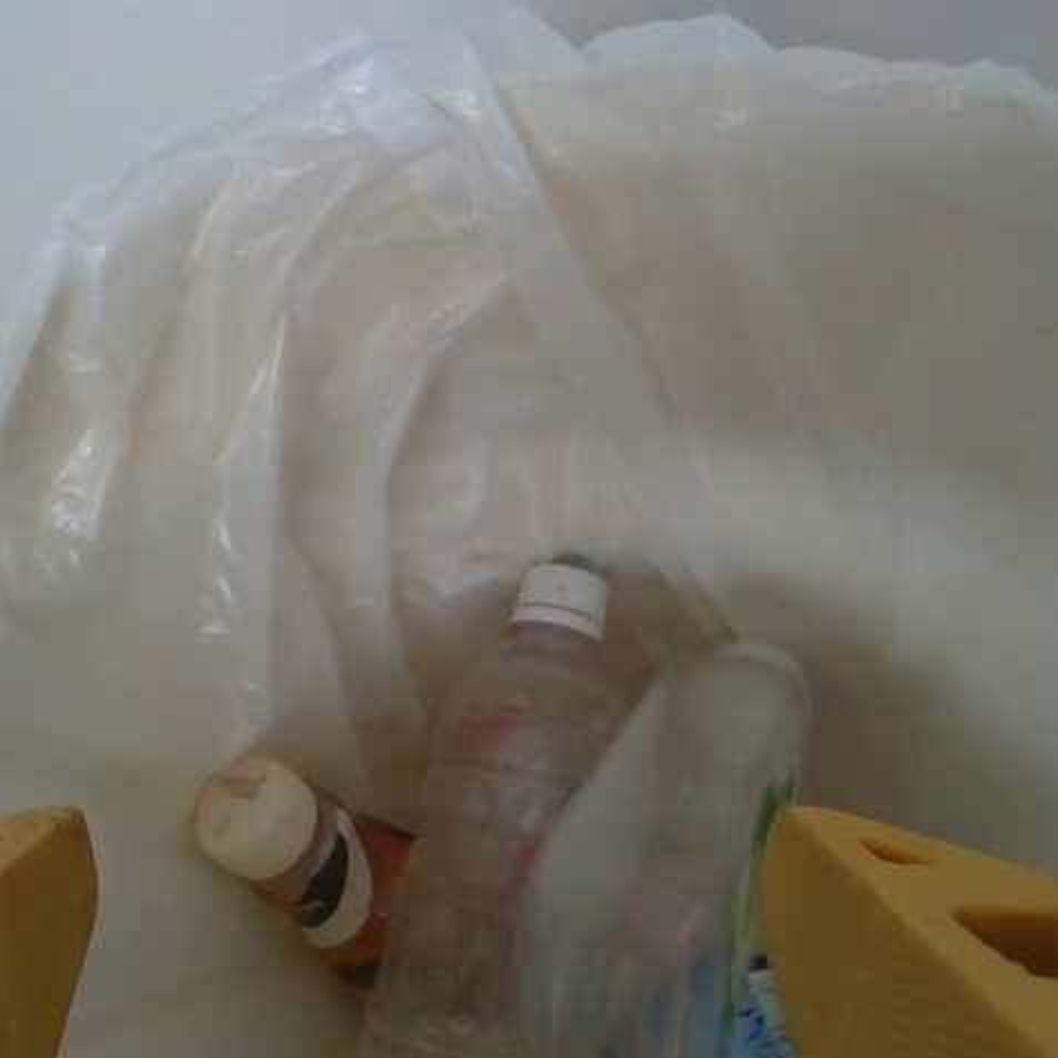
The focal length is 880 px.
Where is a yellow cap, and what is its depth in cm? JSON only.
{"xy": [256, 822], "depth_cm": 25.1}
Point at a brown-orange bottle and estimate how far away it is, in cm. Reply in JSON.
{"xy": [320, 862], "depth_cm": 26.0}
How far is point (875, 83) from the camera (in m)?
0.130
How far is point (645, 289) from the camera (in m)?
0.179
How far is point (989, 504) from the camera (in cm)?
17.9
